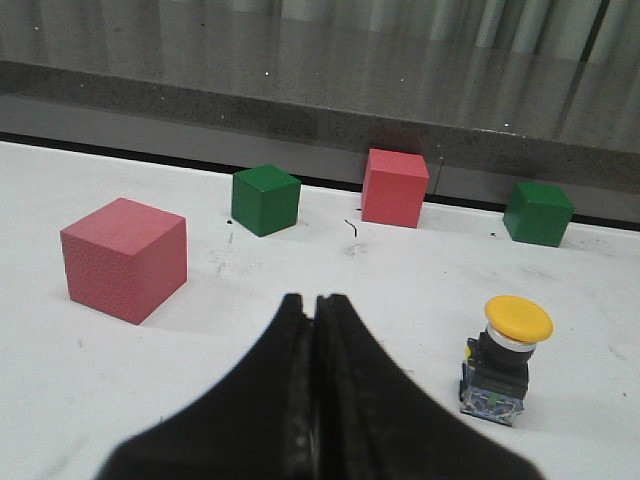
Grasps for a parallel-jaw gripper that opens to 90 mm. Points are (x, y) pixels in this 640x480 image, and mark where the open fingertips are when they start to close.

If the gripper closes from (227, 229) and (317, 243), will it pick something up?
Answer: No

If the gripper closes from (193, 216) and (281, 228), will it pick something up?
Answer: No

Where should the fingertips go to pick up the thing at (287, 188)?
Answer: [[222, 202], [304, 213]]

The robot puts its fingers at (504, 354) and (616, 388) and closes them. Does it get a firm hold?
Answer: No

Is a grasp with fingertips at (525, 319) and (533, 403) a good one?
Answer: Yes

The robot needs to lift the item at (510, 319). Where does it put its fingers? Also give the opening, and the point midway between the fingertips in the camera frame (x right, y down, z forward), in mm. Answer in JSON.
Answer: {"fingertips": [[456, 340], [555, 365]], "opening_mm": 58, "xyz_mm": [112, 82, 299]}

